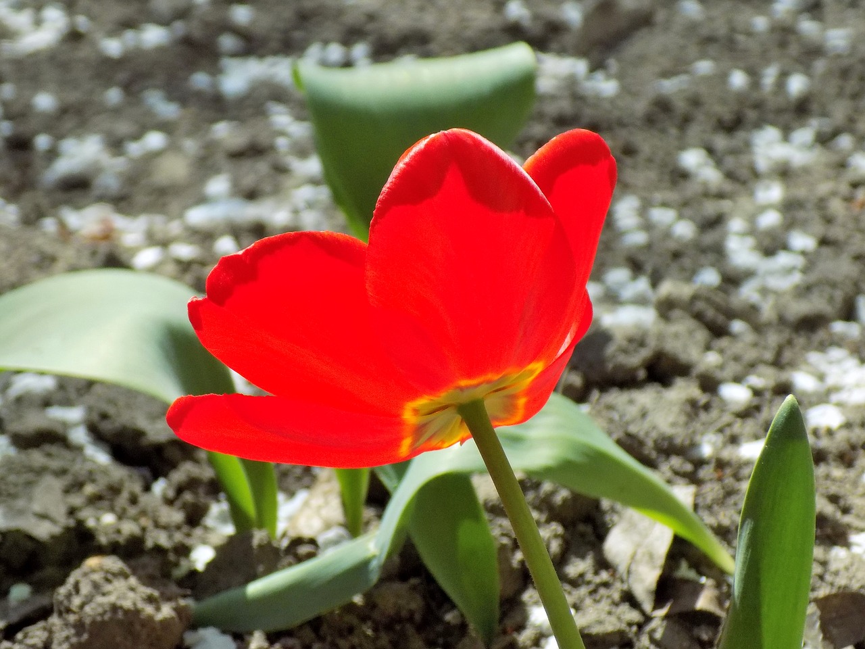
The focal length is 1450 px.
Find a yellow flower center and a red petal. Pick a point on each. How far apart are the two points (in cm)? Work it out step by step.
Yellow flower center: at (447, 418), depth ≈ 27.7 cm
Red petal: at (468, 265), depth ≈ 24.9 cm
Gap in the image plane ≈ 2.8 cm
Depth gap = 27.7 − 24.9 = 2.8 cm
Straight-line distance = √(gap in the image plane² + depth gap²) = √(2.8² + 2.8²) = 4.0 cm
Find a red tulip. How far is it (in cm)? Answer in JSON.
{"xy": [405, 309], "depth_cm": 25.2}
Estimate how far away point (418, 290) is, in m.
0.250
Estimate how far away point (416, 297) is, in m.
0.251
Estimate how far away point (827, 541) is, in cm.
39.5
